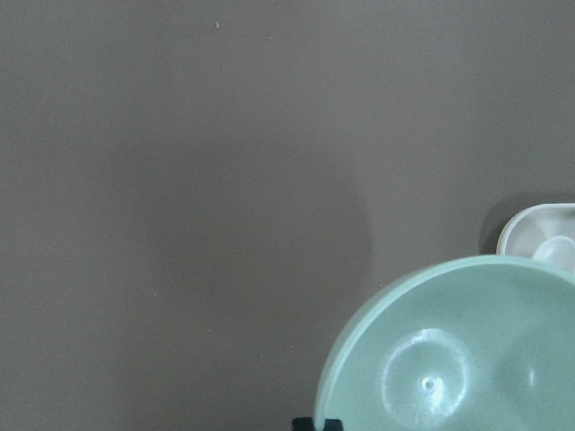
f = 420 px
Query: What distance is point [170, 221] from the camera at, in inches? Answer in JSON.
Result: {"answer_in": 11.0}
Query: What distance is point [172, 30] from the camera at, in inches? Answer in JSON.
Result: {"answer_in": 10.9}
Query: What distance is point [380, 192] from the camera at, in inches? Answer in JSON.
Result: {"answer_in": 11.4}
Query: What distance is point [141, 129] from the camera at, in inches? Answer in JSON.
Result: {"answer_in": 10.9}
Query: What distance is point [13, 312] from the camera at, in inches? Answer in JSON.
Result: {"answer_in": 10.8}
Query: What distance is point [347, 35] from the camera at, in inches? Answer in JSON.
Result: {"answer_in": 11.2}
